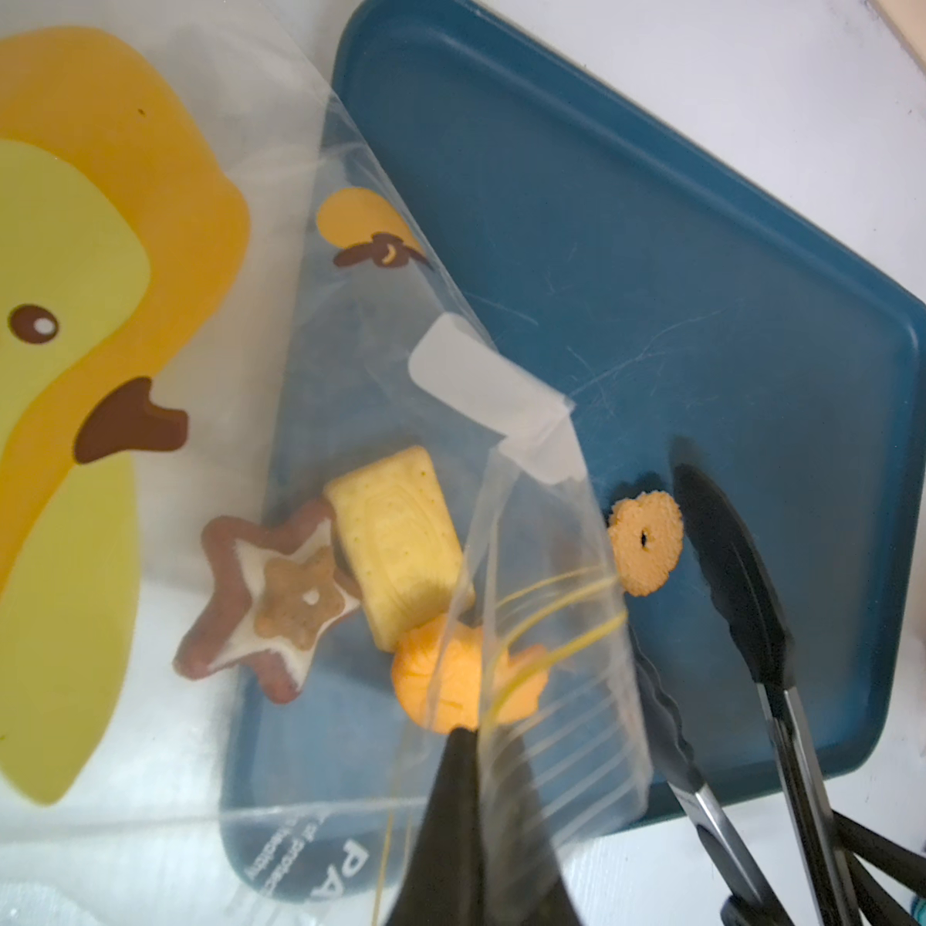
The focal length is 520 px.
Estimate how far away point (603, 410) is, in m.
0.21
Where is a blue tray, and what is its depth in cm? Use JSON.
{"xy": [660, 291], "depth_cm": 21.8}
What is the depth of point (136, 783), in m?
0.15
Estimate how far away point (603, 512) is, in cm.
21.0
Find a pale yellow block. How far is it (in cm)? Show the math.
Location: (397, 535)
Edges: (373, 463), (427, 620)
Size in pixels = √((427 - 373)² + (620 - 463)²) = 166 px
Real size ≈ 5.0 cm
Distance from the camera = focal length × real size / size in pixels = 520 × 5.0 / 166 = 15.7 cm
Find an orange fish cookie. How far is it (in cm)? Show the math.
Location: (644, 528)
Edges: (638, 496), (659, 587)
Size in pixels = √((659 - 638)² + (587 - 496)²) = 93 px
Real size ≈ 4.0 cm
Distance from the camera = focal length × real size / size in pixels = 520 × 4.0 / 93 = 22.4 cm
